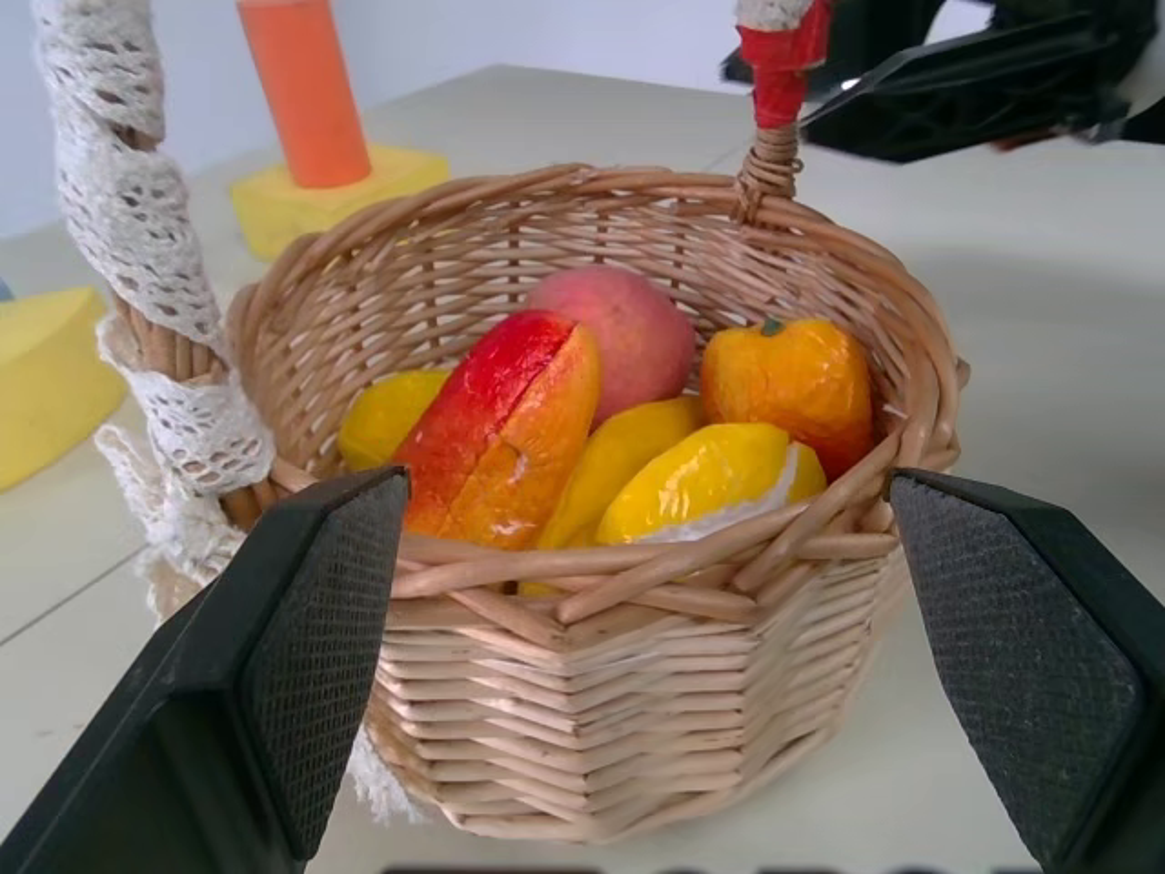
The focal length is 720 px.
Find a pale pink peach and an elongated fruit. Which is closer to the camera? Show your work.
Pale pink peach: at (619, 328), depth ≈ 25.6 cm
Elongated fruit: at (514, 428), depth ≈ 19.6 cm
Compare the depths: 19.6 < 25.6
Answer: elongated fruit
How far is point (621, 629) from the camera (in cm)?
12.9
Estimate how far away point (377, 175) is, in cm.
47.1
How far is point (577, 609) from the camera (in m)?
0.126
